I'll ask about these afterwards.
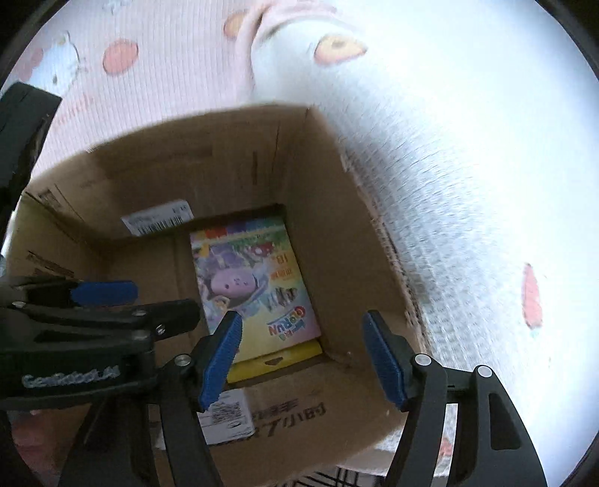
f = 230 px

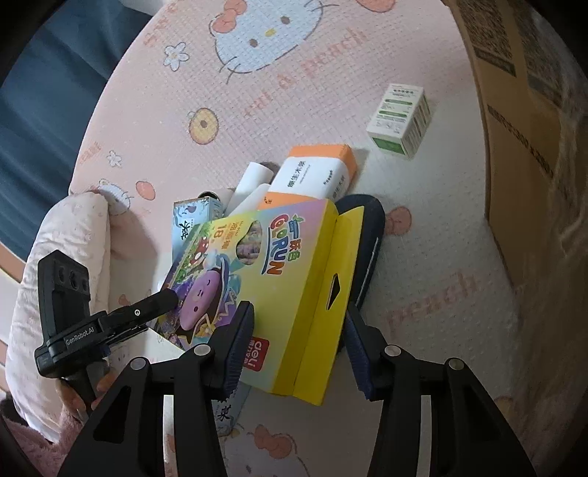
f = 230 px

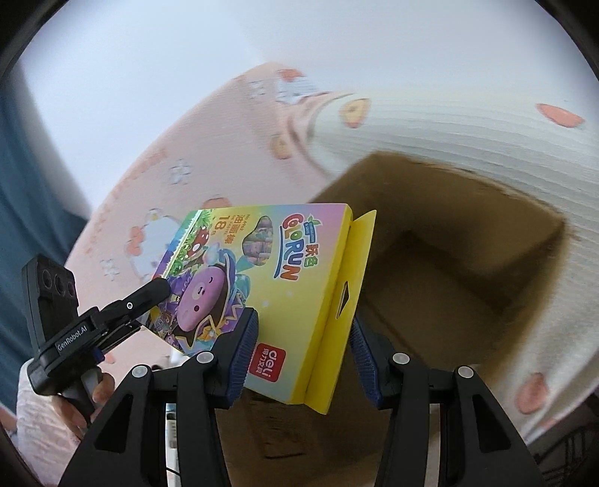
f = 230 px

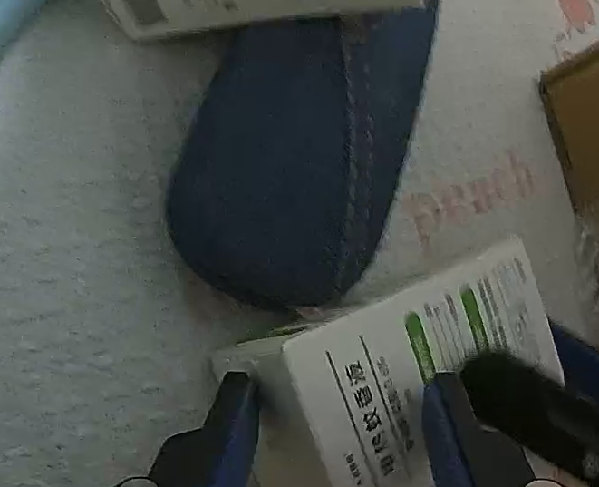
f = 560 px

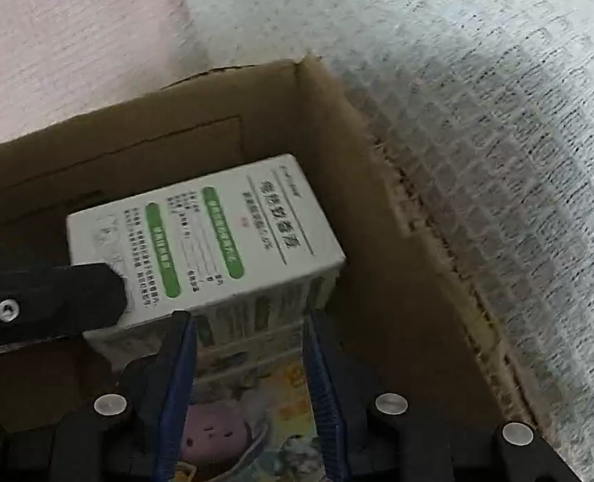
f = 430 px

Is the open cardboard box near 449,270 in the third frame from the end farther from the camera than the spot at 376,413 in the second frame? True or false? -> True.
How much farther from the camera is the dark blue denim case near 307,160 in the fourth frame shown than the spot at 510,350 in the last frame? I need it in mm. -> 51
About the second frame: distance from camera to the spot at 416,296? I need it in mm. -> 164
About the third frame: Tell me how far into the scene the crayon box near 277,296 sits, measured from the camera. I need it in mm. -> 124
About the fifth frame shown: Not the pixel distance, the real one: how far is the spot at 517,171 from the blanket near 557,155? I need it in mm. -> 13
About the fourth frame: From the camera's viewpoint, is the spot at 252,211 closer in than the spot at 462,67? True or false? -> True.
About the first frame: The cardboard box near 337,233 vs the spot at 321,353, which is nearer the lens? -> cardboard box near 337,233
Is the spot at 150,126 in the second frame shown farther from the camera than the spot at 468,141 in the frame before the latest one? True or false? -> True.
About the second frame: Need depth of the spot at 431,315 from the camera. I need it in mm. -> 149
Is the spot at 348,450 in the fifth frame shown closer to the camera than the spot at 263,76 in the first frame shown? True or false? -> True.
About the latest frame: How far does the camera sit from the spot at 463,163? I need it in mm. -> 118
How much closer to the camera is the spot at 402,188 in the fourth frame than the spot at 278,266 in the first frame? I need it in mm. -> 72
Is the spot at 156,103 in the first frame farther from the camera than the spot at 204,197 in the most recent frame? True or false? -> True.
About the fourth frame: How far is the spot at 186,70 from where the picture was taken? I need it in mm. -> 163
